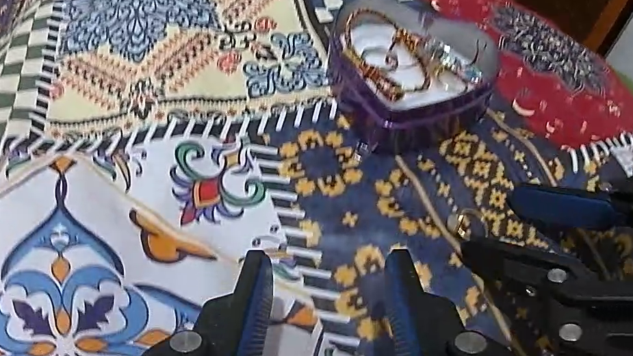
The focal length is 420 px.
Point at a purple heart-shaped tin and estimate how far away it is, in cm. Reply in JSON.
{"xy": [414, 109], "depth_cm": 19.5}
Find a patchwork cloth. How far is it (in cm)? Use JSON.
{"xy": [89, 126], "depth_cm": 19.1}
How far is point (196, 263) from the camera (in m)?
0.16
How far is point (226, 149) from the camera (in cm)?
20.6
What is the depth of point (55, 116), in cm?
18.7
